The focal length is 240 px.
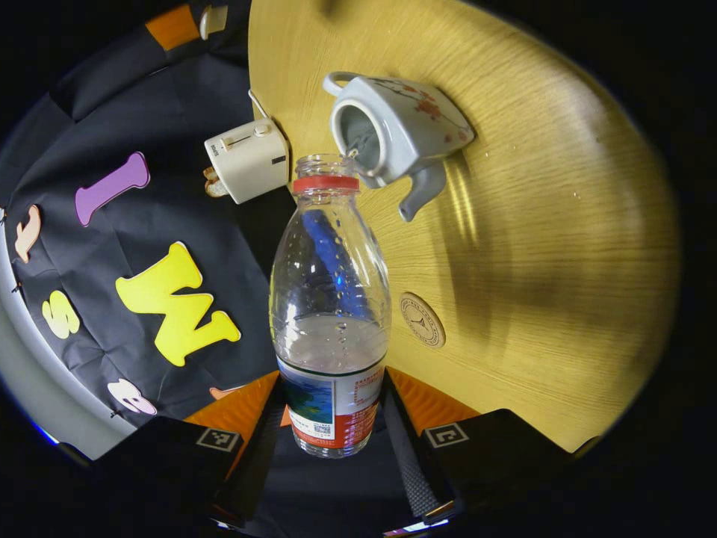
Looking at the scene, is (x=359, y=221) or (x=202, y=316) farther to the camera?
(x=202, y=316)

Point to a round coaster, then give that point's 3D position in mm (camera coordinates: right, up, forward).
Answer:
(423, 319), at (98, -84, 341)

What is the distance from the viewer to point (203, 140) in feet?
1.592

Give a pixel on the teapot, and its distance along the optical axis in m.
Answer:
(408, 130), 0.104 m

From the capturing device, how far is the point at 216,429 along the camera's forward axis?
0.193 feet

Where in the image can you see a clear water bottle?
(330, 300)

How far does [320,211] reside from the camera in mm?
102

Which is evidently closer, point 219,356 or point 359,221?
point 359,221

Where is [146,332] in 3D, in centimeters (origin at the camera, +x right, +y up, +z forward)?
(-60.6, -20.9, 46.0)

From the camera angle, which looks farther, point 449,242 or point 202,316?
point 202,316

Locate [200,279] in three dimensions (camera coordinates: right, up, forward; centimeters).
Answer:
(-39.6, -2.9, 50.6)

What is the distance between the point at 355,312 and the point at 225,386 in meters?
0.718

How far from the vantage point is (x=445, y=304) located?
0.876 feet

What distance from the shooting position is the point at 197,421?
65 millimetres

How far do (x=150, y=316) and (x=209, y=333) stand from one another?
0.197m

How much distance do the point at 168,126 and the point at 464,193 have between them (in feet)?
2.567

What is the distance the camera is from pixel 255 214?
0.545 metres

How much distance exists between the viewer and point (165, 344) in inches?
18.89

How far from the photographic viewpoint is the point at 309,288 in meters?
0.096

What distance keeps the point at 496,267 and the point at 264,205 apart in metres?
0.547
